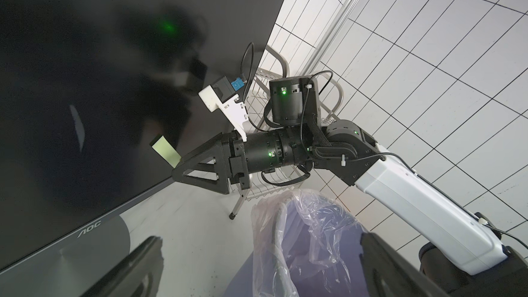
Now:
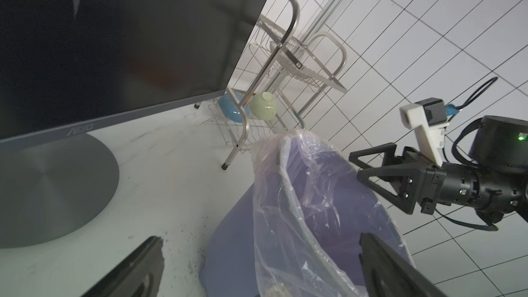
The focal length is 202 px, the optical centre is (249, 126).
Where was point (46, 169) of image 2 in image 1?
[63, 248]
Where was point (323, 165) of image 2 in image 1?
[326, 219]
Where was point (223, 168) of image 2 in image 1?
[231, 217]
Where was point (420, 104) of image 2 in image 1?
moved
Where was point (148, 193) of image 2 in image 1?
hidden
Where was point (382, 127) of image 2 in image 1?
hidden
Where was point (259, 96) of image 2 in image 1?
hidden
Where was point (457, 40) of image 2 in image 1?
[451, 70]
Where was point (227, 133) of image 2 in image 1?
hidden
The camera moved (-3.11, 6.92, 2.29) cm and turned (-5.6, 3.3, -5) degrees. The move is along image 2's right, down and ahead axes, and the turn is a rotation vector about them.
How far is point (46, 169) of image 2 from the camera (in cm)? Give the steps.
Same point in image 1: (63, 248)
Lens distortion: small, but non-square pixels can throw off triangulation
Depth by eye ≈ 32.1 cm
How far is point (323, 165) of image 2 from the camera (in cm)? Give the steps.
Same point in image 1: (326, 219)
Lens distortion: small, but non-square pixels can throw off triangulation
Depth by eye ≈ 37.1 cm
